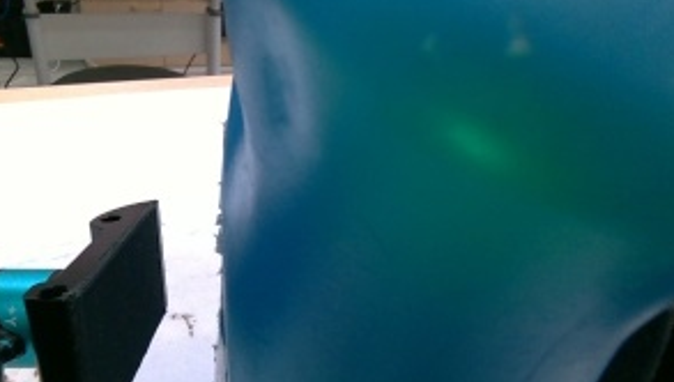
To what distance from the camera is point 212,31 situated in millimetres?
1692

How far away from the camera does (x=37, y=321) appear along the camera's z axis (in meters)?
0.069

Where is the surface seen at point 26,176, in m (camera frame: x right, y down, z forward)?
(-0.178, -0.009, 0.271)

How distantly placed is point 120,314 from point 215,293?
129mm

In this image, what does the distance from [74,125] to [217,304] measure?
0.207 meters

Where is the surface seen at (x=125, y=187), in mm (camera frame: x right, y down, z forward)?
(-121, -2, 275)

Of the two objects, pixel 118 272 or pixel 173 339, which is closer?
pixel 118 272

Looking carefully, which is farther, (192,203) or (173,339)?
(192,203)

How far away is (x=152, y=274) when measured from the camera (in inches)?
4.29

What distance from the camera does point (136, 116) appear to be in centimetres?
36.1

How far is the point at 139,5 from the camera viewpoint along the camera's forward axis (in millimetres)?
1912

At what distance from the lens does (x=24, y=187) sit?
0.260 m

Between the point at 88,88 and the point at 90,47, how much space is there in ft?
4.419

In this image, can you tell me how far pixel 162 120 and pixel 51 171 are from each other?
98 mm

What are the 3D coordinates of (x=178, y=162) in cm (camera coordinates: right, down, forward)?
(-10.0, -1.8, 30.8)

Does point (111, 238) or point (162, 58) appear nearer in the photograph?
point (111, 238)

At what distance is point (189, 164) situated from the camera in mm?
309

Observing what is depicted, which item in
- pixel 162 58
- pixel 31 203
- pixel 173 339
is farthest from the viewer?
pixel 162 58

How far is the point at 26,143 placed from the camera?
11.91 inches

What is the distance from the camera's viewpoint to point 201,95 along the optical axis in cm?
41.0

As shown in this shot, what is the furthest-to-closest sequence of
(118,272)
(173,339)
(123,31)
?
(123,31) → (173,339) → (118,272)

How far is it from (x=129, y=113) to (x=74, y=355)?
32.4 centimetres
